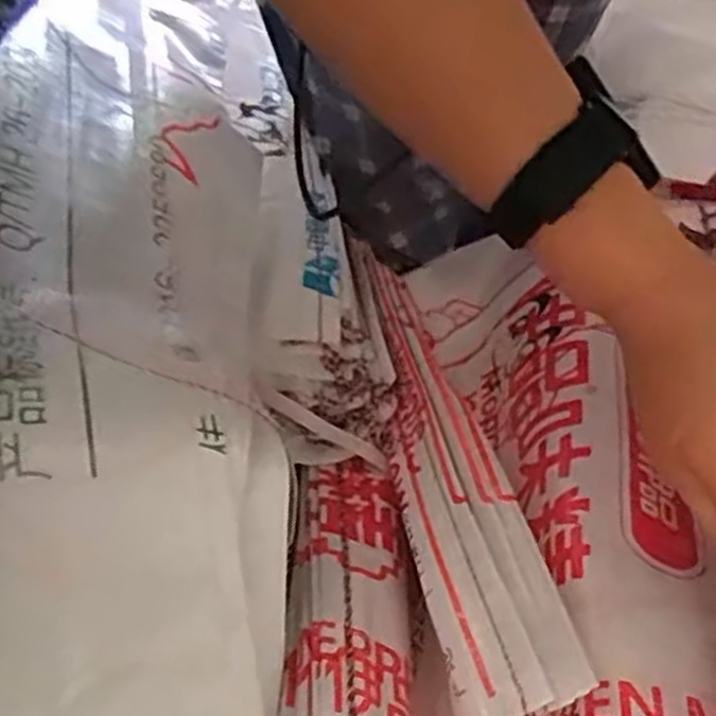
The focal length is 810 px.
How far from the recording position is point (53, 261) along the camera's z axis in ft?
1.369

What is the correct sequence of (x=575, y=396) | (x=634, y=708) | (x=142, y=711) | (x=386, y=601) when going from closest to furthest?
(x=142, y=711) → (x=634, y=708) → (x=386, y=601) → (x=575, y=396)

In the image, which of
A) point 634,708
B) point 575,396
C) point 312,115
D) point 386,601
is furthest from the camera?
point 312,115

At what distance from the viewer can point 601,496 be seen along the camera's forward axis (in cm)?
44.3

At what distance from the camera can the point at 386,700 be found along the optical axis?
354 millimetres

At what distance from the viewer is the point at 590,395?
509 millimetres

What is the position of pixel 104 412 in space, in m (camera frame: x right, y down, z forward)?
(-0.096, 0.024, 0.330)

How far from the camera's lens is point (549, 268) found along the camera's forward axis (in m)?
0.359

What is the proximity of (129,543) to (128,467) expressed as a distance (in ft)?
0.100

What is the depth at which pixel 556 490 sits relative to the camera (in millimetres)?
465

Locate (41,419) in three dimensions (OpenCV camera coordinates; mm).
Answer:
(-116, 26, 321)

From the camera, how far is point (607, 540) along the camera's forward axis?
1.372ft

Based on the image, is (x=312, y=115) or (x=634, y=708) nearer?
(x=634, y=708)

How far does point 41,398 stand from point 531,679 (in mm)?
222

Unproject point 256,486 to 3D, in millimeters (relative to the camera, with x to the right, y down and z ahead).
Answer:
(-41, 55, 340)

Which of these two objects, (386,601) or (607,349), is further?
(607,349)

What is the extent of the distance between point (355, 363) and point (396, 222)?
0.225m

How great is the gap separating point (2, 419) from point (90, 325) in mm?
81

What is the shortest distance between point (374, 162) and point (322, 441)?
24.4 centimetres

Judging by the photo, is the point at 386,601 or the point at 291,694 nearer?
the point at 291,694

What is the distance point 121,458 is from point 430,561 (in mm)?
153

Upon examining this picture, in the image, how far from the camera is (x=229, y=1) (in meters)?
1.130

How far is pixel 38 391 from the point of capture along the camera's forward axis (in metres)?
0.328
